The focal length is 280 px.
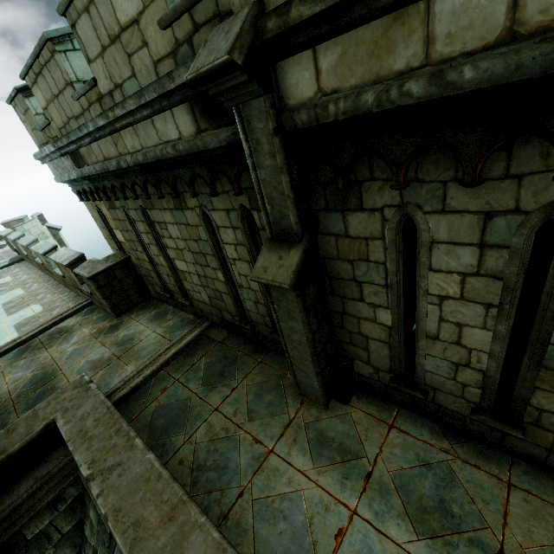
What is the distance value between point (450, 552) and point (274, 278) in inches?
130

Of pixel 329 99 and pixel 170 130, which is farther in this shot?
pixel 170 130

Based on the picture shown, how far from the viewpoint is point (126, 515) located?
3.15 m

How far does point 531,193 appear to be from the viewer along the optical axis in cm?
197

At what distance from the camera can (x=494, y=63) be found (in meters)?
1.58

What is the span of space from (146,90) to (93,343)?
22.0 ft

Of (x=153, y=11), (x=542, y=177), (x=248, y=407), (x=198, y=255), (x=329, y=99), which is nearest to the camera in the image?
(x=542, y=177)

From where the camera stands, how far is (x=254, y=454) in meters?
4.05

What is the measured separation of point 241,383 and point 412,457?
9.65 ft

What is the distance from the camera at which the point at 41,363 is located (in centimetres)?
723

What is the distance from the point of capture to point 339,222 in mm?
3086

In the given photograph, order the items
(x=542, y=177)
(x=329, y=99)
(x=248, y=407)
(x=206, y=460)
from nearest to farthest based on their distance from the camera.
(x=542, y=177), (x=329, y=99), (x=206, y=460), (x=248, y=407)

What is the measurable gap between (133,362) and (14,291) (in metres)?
12.1

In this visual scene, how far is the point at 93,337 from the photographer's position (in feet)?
25.4

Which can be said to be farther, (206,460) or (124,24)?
(206,460)

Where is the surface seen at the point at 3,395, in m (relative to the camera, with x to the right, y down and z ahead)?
(-6.42, 2.78, 6.51)

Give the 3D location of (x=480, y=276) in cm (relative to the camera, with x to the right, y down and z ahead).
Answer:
(183, 0, 248)

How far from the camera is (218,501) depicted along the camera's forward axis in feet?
12.0

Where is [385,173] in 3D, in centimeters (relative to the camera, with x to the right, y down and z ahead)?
(98, -93, 250)

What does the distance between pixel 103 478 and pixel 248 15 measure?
17.2ft

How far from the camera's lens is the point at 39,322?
9.97m

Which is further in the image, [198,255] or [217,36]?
[198,255]

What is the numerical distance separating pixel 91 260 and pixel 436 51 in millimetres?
9451
